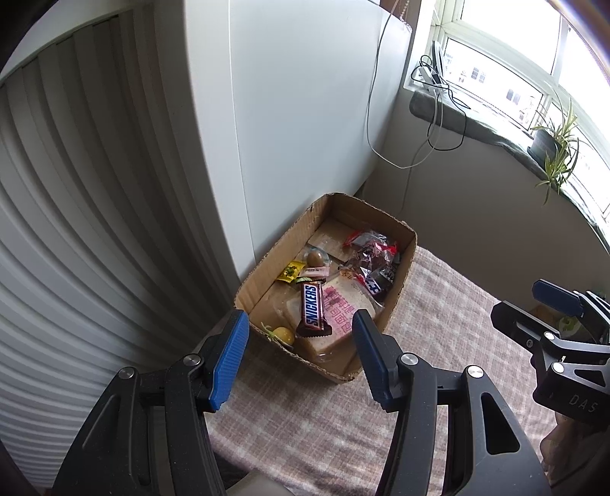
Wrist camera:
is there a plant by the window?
yes, there's a green plant on the window sill.
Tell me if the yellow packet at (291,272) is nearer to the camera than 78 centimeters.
yep
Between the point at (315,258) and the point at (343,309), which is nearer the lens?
The point at (343,309), by the look of it.
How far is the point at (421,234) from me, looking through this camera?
Somewhere near 82.0 centimeters.
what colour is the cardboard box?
brown
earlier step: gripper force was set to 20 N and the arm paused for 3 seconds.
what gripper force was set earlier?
the gripper force was set to 20 N.
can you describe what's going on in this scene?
an open cardboard box holding a snickers bar and other packaged items sits on a checked cloth, with black gripper parts with blue pads around it. there's a pale panel behind the box and a ridged grey surface on the left. a bright window with a plant and some cables on its sill is at the upper right.
